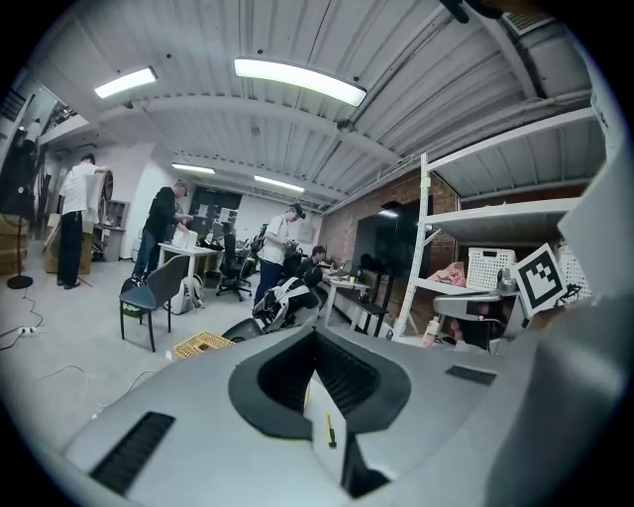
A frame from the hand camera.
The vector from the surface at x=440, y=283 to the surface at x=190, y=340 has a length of 1.11 m.
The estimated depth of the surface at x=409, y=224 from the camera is 1.22 m.
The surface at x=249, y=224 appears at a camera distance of 4.59 m.
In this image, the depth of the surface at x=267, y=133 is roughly 2.09 m.
